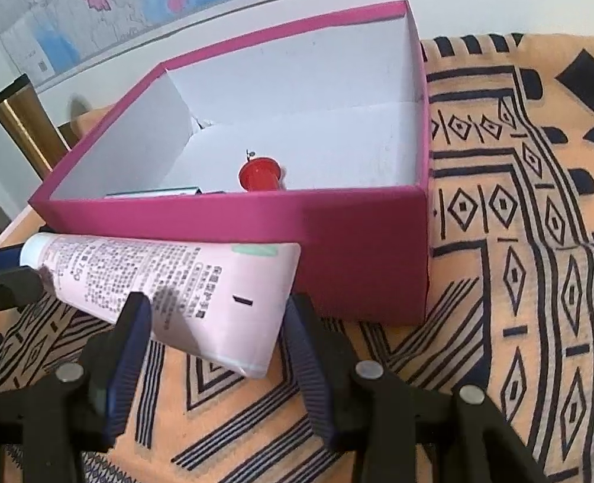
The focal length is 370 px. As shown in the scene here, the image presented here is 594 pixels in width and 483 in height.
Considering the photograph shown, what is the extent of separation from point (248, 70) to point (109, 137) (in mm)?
162

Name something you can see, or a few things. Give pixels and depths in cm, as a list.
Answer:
- box [348,248]: 16.1 cm
- tube [171,289]: 12.8 cm

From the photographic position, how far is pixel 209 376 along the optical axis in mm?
212

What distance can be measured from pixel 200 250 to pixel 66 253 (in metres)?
0.069

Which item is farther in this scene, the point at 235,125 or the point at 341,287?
the point at 235,125

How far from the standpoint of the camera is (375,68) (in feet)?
1.050

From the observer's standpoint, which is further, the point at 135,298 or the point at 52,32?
the point at 52,32

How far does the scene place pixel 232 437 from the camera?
0.590ft

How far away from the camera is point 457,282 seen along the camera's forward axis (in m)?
0.207

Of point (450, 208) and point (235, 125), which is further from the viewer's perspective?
point (235, 125)

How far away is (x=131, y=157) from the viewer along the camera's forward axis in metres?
0.343

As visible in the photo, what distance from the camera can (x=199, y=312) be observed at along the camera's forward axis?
0.406 feet

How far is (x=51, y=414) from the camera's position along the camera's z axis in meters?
0.055

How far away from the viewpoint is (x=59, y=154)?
47.8 centimetres

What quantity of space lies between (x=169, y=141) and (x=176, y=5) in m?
0.184

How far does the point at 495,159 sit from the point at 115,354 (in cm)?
29.5

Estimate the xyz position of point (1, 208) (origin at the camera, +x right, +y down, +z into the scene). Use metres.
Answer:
(-1.191, -0.117, 1.122)

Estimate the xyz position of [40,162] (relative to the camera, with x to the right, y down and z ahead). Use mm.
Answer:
(-400, -122, 460)
